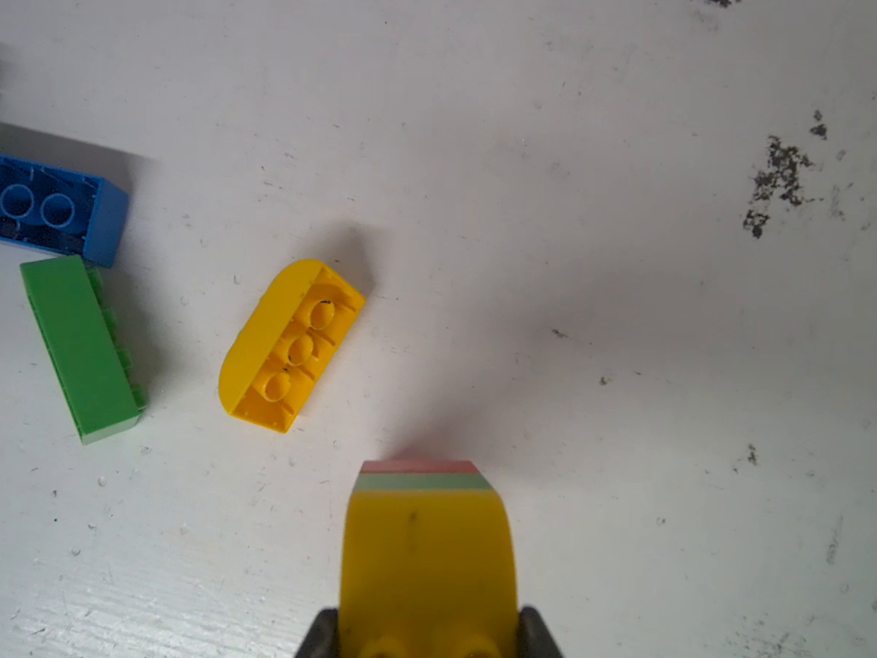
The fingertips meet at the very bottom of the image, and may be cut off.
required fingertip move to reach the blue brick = 17 centimeters left; 5 centimeters up; 14 centimeters forward
